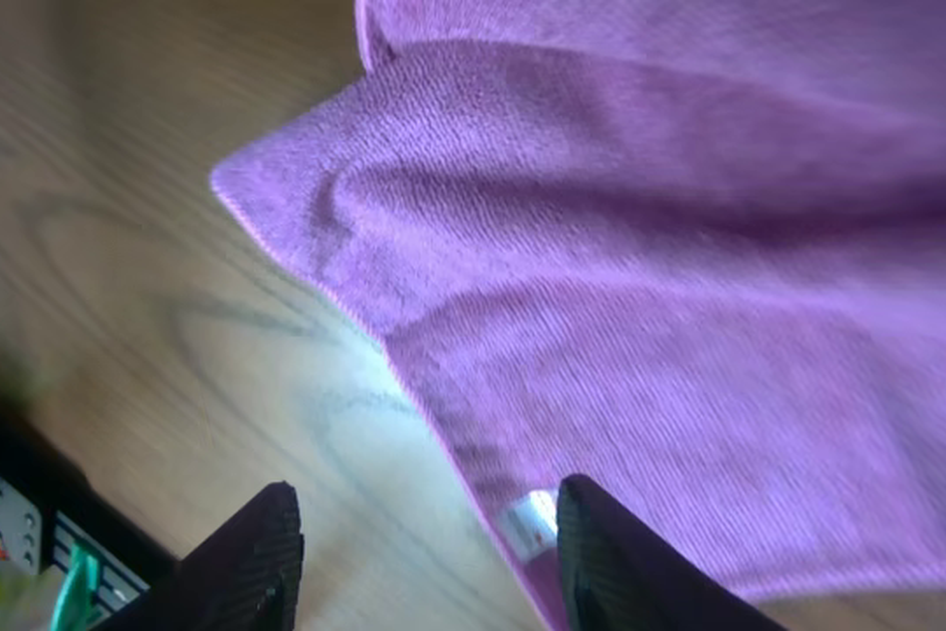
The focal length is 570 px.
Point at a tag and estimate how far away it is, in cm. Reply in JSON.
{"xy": [524, 523], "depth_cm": 22.7}
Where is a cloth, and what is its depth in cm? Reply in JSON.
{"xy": [626, 202], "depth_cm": 17.6}
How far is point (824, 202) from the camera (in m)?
0.16
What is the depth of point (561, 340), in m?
0.21
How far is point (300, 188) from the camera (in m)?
0.19
